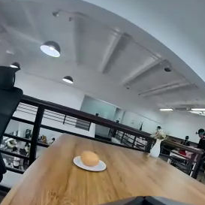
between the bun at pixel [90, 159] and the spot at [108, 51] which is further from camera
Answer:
spot at [108, 51]
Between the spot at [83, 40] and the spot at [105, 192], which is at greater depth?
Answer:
spot at [83, 40]
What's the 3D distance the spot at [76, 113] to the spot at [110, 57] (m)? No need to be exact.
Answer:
4.4
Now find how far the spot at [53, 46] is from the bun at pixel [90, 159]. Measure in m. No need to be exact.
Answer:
3.0
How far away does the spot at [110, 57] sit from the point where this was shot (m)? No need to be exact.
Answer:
5.0
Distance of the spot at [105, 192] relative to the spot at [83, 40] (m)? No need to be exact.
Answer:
5.1
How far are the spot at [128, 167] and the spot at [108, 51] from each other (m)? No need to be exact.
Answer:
4.8
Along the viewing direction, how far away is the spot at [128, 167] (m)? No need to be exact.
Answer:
0.6
